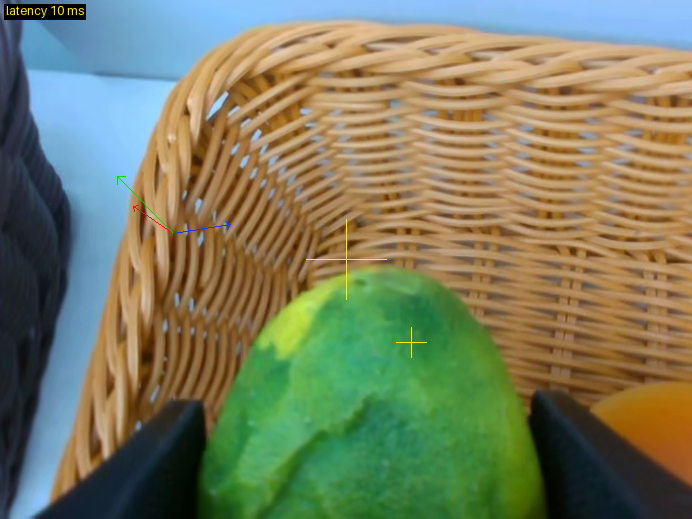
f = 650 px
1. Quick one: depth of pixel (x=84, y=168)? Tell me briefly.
Judging by eye, pixel (x=84, y=168) is 363 millimeters from the camera.
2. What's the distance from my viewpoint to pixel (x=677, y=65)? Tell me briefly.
The photo places pixel (x=677, y=65) at a depth of 214 millimeters.
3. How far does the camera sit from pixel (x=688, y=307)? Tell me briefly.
The distance from the camera to pixel (x=688, y=307) is 256 millimeters.
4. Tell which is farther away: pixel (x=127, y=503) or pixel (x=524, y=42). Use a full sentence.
Of the pair pixel (x=127, y=503) and pixel (x=524, y=42), the one farther out is pixel (x=524, y=42).
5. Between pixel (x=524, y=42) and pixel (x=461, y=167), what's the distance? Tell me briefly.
The estimated distance from pixel (x=461, y=167) to pixel (x=524, y=42) is 56 millimeters.
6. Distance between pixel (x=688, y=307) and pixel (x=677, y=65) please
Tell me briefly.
The 3D distance between pixel (x=688, y=307) and pixel (x=677, y=65) comes to 95 millimeters.
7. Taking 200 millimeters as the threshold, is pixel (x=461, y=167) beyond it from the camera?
Yep.
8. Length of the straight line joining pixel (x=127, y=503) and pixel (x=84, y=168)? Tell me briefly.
Between pixel (x=127, y=503) and pixel (x=84, y=168), the distance is 307 millimeters.
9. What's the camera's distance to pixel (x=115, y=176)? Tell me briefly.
Pixel (x=115, y=176) is at a depth of 360 millimeters.
